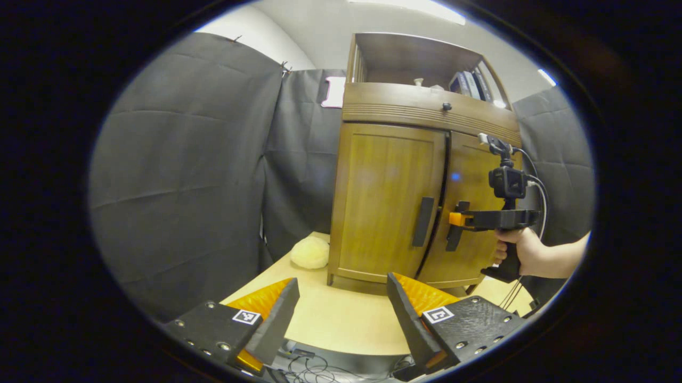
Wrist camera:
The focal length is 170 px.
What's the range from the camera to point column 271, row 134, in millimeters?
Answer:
1114
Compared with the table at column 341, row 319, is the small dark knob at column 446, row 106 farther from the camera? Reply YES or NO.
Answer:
NO
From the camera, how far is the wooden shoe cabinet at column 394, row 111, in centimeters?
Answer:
41.3
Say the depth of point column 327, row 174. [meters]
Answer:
1.087
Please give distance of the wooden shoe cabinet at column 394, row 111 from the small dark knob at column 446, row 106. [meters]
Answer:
0.167
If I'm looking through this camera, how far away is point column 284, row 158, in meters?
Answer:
1.109
